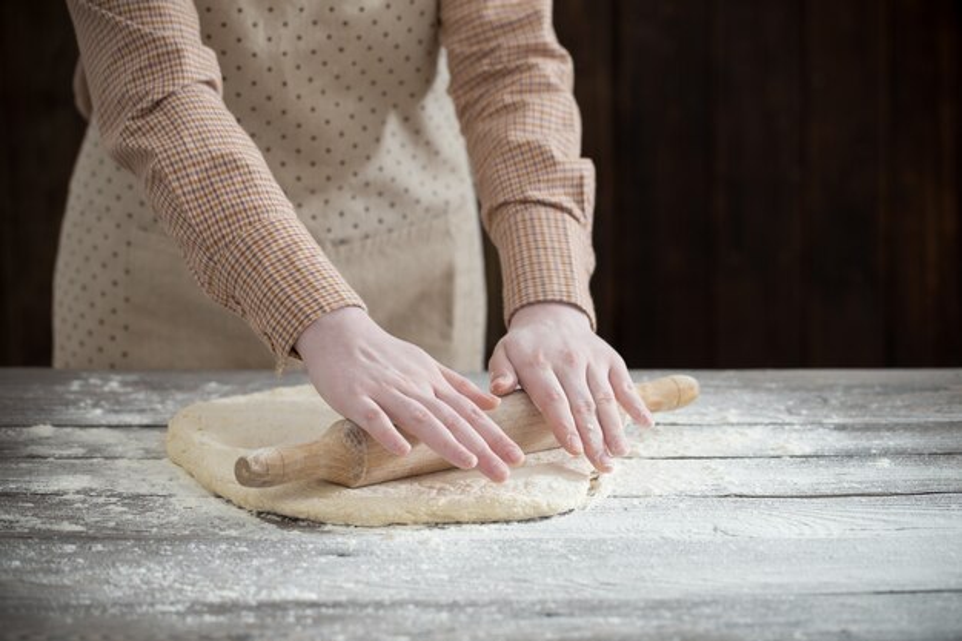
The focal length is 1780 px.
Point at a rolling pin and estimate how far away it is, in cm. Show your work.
Pixel: (377, 463)
Edges: (238, 477), (695, 389)
Size in pixels = √((695 - 238)² + (477 - 389)²) = 465 px
Physical size ≈ 36.9 cm
Distance from the camera = focal length · physical size / size in pixels = 1780 · 36.9 / 465 = 141.3 cm
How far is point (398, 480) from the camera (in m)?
1.443
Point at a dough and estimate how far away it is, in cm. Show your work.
Pixel: (374, 503)
Edges: (168, 438), (601, 494)
Size in pixels = √((601 - 168)² + (494 - 438)²) = 437 px
Physical size ≈ 35.2 cm
Distance from the camera = focal length · physical size / size in pixels = 1780 · 35.2 / 437 = 143.4 cm
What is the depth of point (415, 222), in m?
2.004
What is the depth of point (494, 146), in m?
1.742
